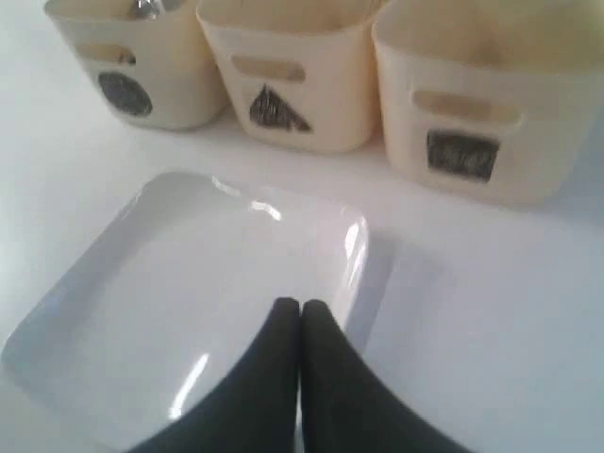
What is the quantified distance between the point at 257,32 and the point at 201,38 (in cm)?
10.9

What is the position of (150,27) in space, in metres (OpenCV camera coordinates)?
(-0.146, -0.175, 0.457)

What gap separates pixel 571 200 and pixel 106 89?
503 mm

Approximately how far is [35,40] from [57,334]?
24.87 inches

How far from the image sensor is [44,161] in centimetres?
56.8

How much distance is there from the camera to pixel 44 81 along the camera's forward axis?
0.708 metres

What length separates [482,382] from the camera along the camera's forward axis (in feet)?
1.000

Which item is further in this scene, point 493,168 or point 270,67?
point 270,67

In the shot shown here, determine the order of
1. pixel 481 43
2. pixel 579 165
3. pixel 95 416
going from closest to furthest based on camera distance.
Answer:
pixel 95 416 → pixel 579 165 → pixel 481 43

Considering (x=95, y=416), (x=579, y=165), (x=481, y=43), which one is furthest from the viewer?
(x=481, y=43)

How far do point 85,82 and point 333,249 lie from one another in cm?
49.8

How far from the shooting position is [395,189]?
1.432 ft

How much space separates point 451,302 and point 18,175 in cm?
50.3

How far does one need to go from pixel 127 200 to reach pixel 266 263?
7.41 inches

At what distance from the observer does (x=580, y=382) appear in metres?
0.294

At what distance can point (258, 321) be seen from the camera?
36.5cm

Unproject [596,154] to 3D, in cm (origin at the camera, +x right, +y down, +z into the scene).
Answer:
(26.8, -4.8, 42.5)

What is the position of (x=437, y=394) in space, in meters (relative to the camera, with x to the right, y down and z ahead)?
(0.089, 0.122, 0.306)

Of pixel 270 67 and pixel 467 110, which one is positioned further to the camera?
pixel 270 67

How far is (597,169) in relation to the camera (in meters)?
0.412

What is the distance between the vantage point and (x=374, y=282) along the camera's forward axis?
1.214 feet

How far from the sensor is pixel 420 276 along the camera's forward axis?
1.202 feet

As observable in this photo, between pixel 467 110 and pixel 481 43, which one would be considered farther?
pixel 481 43
